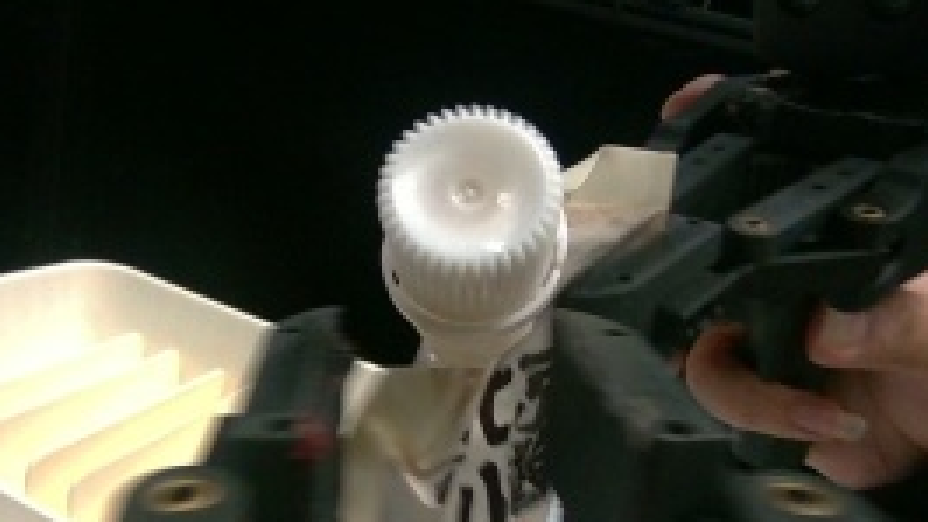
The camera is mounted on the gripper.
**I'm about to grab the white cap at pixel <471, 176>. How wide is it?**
~2.8 cm

